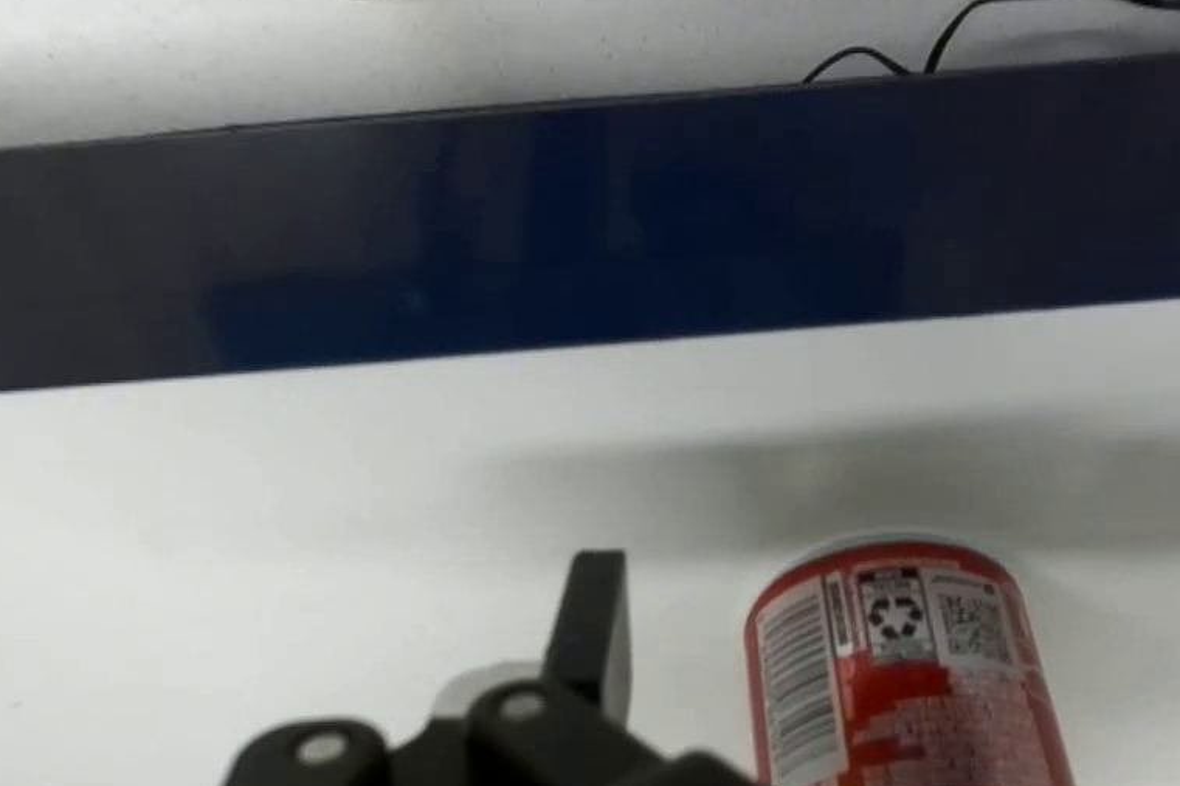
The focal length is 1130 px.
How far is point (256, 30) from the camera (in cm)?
80.1
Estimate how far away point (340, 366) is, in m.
0.180
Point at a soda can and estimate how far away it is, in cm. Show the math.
Location: (910, 704)
Edges: (749, 707), (1044, 681)
Apparent size = sqrt((1044 - 749)^2 + (707 - 681)^2) = 296 px
True size: about 5.4 cm
Depth = focal length * true size / apparent size = 1130 * 5.4 / 296 = 20.6 cm
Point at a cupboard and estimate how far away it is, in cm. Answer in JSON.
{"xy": [182, 568], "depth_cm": 21.2}
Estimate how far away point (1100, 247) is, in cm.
18.9
